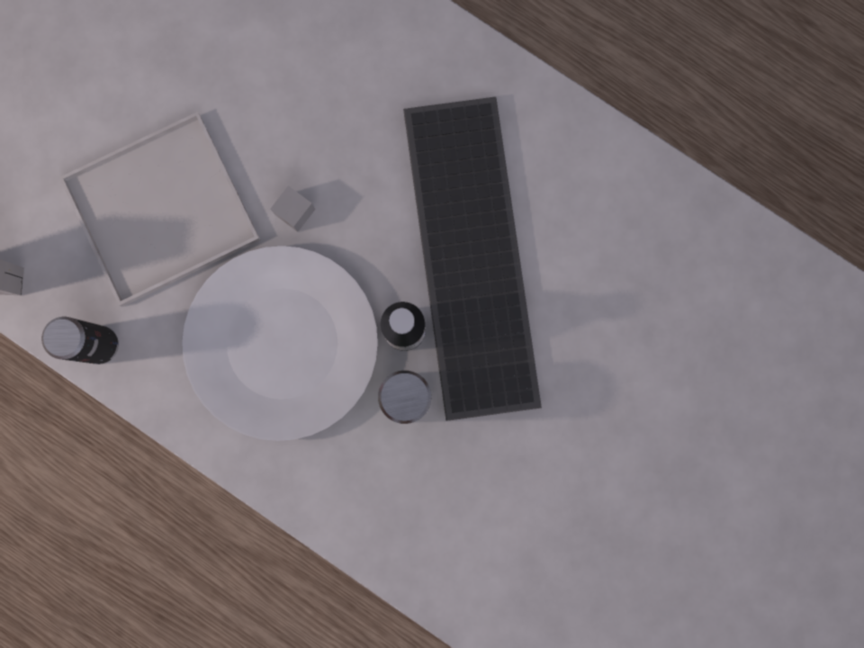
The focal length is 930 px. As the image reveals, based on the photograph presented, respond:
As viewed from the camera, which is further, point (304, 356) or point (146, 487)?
point (146, 487)

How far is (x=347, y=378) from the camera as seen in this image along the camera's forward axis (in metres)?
1.259

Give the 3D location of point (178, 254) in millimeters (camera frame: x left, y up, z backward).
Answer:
(348, 96, -1284)

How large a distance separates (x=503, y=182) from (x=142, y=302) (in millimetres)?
521

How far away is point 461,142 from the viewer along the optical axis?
1.285 meters

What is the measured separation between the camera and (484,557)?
1251 millimetres

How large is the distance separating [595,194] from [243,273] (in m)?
0.495

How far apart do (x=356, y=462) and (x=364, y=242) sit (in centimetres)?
30.0

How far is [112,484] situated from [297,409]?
88.3 centimetres

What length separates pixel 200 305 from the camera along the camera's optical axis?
1260 mm

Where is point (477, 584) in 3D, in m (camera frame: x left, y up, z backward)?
(-0.061, -0.348, -1.248)

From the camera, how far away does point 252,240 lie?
1273mm

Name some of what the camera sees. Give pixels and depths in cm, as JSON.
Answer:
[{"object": "plate", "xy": [280, 343], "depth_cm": 127.2}, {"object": "block", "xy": [292, 209], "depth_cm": 125.2}]

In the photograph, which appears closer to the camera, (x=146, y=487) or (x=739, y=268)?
(x=739, y=268)

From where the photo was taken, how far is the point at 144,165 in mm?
1295

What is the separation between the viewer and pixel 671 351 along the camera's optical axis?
1277 millimetres

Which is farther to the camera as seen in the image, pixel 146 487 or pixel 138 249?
pixel 146 487

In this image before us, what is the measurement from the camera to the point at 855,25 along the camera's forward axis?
205.3 centimetres
